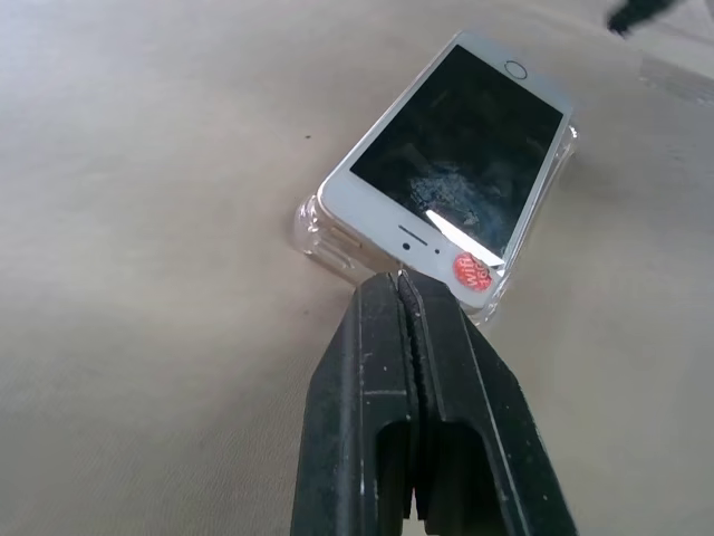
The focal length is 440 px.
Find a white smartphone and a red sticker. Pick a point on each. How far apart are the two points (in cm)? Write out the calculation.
White smartphone: pixel (442, 181), depth ≈ 14.1 cm
Red sticker: pixel (472, 273), depth ≈ 12.8 cm
Gap across the image ≈ 3.0 cm
Depth gap = 14.1 − 12.8 = 1.3 cm
Straight-line distance = √(gap across the image² + depth gap²) = √(3.0² + 1.3²) = 3.3 cm
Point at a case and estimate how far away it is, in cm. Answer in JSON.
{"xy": [333, 245], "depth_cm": 12.6}
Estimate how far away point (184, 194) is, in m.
0.12
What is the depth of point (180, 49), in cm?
16.3
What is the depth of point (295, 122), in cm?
15.3
